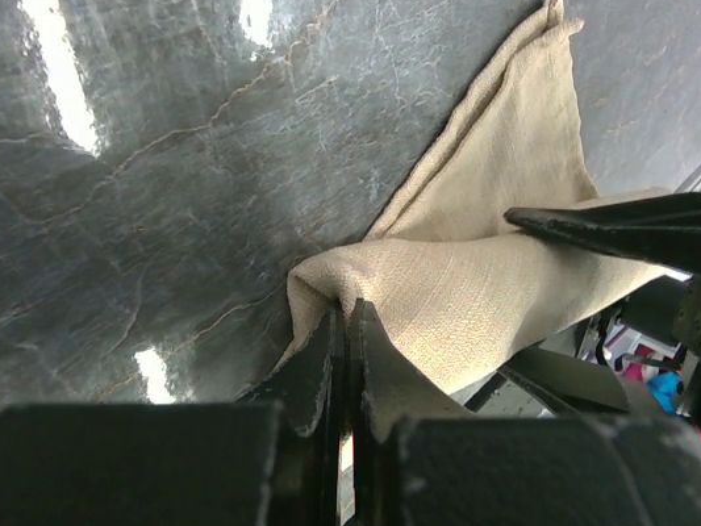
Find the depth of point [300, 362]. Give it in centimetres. 9.9 cm
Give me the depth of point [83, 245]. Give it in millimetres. 99 mm
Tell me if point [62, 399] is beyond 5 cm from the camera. yes
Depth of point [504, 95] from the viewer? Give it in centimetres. 18.5 cm
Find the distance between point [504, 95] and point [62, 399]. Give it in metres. 0.165 m
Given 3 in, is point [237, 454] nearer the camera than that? yes
